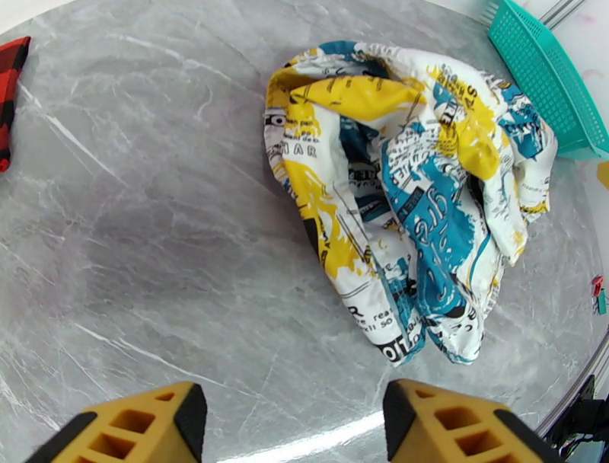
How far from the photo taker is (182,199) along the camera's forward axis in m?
0.229

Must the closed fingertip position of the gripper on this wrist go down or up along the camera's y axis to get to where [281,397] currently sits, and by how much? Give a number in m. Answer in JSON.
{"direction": "down", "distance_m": 0.068}

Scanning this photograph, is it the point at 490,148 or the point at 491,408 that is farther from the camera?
the point at 490,148

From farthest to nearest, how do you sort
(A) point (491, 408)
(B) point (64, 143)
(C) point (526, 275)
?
(C) point (526, 275)
(B) point (64, 143)
(A) point (491, 408)

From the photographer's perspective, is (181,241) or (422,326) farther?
(181,241)

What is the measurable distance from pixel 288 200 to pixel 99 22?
0.312 metres

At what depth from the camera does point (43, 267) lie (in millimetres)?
187

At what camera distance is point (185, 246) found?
0.730 feet

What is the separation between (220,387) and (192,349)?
0.112ft

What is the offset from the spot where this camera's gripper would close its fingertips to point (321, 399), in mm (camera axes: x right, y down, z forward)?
(17, 74, 131)

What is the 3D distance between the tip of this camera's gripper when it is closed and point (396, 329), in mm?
113

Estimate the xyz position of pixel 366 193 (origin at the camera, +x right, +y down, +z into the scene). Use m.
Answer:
(0.048, -0.031, 0.215)

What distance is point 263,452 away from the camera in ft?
0.657

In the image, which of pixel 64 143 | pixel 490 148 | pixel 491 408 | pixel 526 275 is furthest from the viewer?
pixel 526 275

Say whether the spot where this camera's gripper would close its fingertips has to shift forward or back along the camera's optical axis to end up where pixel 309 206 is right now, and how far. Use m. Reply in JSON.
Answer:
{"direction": "forward", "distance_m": 0.104}

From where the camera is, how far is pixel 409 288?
0.191 meters

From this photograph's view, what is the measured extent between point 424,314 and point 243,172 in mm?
168

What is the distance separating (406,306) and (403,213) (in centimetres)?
6.2

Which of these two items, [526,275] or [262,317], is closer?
[262,317]

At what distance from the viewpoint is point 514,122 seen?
195 millimetres

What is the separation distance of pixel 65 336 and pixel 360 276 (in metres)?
0.217

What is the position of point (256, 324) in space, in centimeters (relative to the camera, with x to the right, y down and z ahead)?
(-2.8, 6.1, 22.3)

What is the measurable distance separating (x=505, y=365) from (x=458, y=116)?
0.898ft

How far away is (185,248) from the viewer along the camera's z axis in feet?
0.729

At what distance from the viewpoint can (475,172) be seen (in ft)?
0.602

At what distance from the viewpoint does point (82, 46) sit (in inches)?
9.13

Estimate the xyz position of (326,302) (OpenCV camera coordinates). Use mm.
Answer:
(23, 48, 240)
